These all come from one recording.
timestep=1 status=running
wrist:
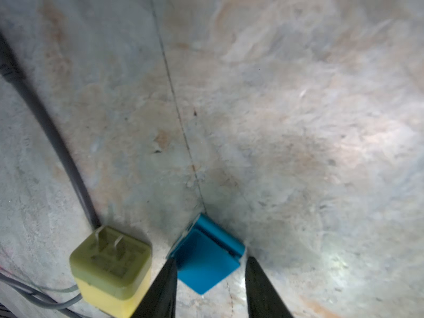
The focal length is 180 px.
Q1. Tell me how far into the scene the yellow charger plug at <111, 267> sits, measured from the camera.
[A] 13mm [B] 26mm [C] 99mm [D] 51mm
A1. [C]

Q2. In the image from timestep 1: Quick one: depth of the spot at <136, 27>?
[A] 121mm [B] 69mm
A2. [B]

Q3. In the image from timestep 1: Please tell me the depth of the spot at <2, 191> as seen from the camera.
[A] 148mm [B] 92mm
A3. [A]

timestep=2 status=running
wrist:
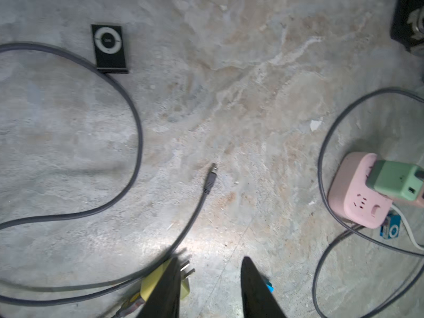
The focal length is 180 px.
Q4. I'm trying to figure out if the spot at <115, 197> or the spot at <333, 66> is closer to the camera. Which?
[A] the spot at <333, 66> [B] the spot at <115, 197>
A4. [B]

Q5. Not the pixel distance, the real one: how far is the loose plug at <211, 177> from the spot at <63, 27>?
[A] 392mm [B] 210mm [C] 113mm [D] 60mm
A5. [B]

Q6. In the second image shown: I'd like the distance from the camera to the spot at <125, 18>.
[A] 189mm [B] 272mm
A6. [A]

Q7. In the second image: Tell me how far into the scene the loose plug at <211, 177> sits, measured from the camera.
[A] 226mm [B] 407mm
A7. [A]

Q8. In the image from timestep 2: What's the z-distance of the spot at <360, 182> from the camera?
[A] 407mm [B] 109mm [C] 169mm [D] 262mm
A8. [D]

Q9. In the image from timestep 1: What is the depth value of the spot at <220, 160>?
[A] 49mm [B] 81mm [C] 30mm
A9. [B]

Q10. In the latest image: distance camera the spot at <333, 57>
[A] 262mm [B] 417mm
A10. [A]

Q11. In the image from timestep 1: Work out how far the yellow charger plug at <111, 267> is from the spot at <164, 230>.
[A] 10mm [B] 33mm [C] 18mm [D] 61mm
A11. [B]

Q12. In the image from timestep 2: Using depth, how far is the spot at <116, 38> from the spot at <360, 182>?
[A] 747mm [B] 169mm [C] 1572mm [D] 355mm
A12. [D]

